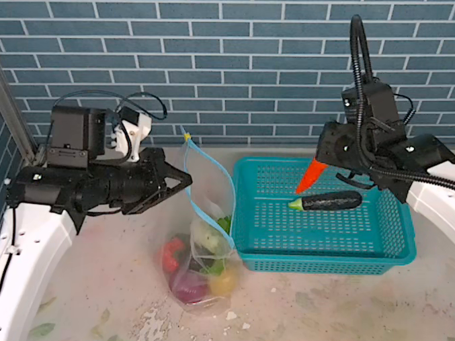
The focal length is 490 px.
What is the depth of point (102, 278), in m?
0.996
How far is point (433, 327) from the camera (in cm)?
95.1
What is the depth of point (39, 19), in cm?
100.0
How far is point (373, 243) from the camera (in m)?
1.058
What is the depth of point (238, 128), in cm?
122.9
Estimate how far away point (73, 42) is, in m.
1.038
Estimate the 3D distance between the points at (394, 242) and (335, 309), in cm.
17.9
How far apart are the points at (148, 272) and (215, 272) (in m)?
0.223
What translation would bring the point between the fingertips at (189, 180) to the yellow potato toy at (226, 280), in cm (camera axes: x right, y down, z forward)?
5.0, 18.2, 14.8
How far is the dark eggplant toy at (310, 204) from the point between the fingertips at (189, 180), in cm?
39.6
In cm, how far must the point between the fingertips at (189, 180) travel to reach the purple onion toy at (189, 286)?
24.9
